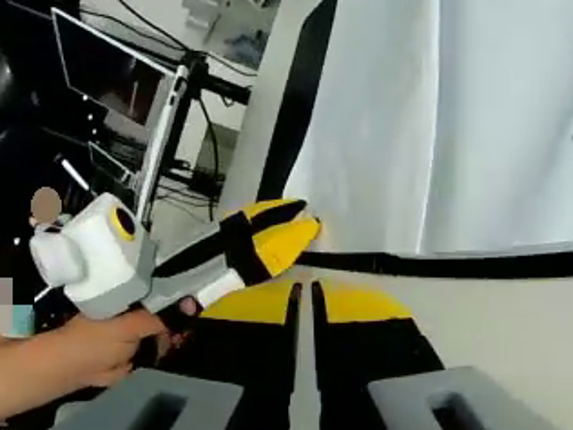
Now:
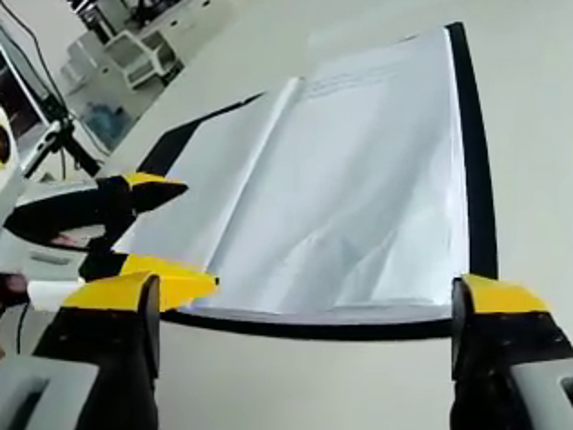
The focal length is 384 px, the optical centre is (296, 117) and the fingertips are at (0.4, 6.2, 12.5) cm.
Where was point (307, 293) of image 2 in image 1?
out of view
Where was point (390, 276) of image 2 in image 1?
out of view
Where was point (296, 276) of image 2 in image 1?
out of view
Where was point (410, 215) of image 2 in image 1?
out of view
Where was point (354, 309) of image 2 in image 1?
out of view
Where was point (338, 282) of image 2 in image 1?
out of view
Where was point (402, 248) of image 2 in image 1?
out of view
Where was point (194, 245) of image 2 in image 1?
[398, 163]
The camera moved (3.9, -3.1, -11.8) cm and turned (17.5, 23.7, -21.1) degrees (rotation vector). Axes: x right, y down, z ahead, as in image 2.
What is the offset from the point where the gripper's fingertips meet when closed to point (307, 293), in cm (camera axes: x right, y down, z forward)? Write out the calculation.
Same point in image 1: out of view, so can't triangulate
Depth: about 20.2 cm
Right of the camera: about 0.6 cm
Down from the camera: about 10.0 cm
From the fingertips = (right, down, depth) - fingertips = (0.6, 10.0, 20.2) - (0.4, 6.2, 12.5) = (0.2, 3.8, 7.7) cm
Between the fingers? no
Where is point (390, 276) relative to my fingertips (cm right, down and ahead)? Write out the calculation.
Same point in image 1: out of view, so can't triangulate
Depth: about 17.5 cm
Right of the camera: about 4.7 cm
Down from the camera: about 7.9 cm
From the fingertips = (right, down, depth) - fingertips = (4.7, 7.9, 17.5) - (0.4, 6.2, 12.5) = (4.3, 1.7, 5.0) cm
Between the fingers? no
